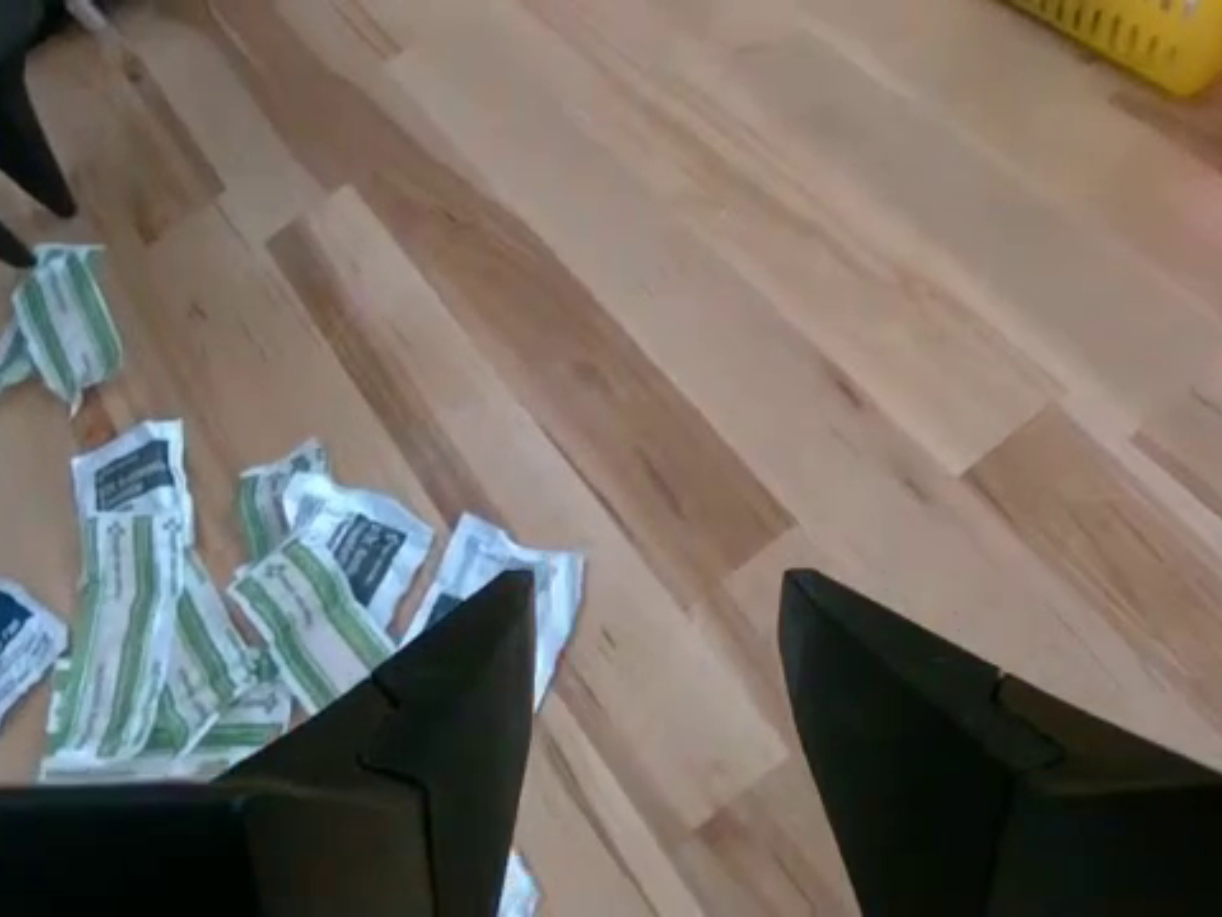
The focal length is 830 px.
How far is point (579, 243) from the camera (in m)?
0.307
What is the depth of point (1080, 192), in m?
0.269
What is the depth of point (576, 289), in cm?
30.0
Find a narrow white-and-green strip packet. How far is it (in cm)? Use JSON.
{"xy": [329, 645], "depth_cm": 26.4}
